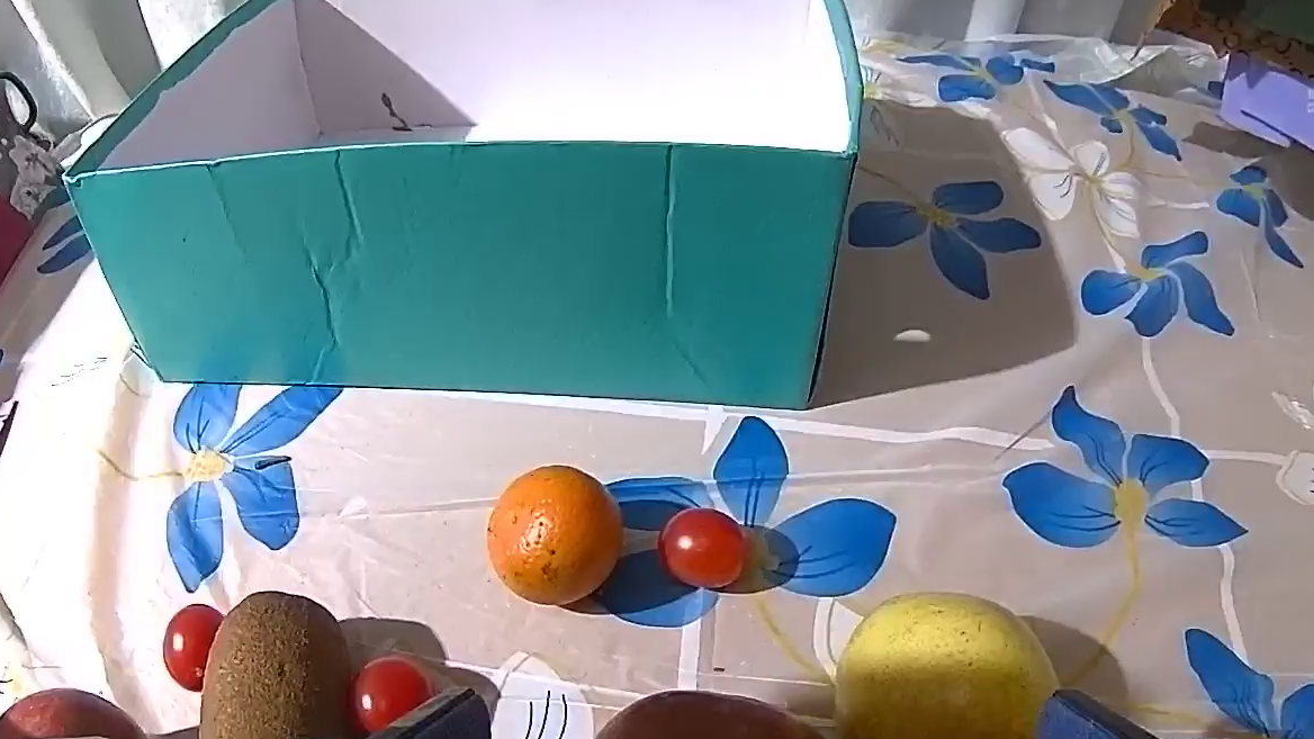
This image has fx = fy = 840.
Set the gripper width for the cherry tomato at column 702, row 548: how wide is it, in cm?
About 2.7 centimeters.

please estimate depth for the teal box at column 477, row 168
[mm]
About 223 millimeters.

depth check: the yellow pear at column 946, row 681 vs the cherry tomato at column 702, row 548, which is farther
The cherry tomato.

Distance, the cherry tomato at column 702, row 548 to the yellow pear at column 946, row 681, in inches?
About 3.4 inches.

